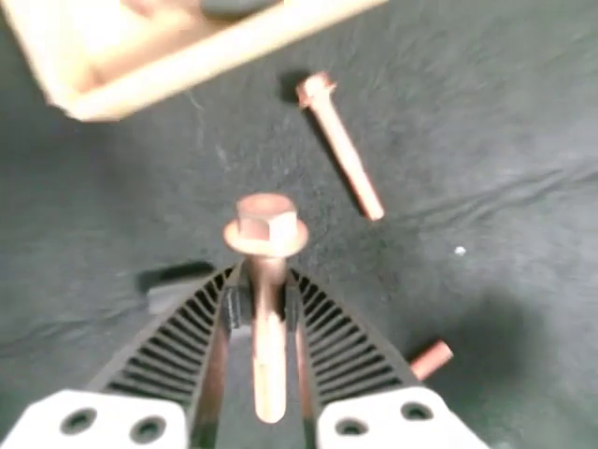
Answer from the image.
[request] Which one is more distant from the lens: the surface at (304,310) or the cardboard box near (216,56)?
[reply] the cardboard box near (216,56)
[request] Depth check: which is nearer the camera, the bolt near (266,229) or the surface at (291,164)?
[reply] the bolt near (266,229)
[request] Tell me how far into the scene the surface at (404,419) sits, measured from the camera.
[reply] 0.072 m
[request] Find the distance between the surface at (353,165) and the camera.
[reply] 0.214 m
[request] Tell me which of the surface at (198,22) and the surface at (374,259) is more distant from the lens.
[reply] the surface at (374,259)
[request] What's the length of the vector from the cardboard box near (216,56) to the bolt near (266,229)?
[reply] 0.107 m
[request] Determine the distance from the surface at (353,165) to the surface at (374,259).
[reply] 0.055 m
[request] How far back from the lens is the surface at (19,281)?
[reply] 0.240 m
